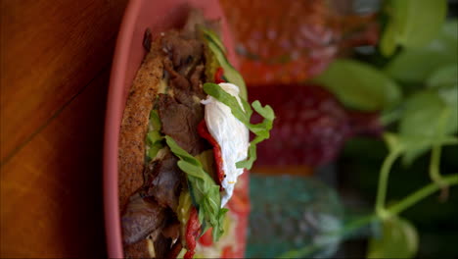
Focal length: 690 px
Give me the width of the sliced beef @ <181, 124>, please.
1.1 inches
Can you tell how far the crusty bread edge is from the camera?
16.5 inches
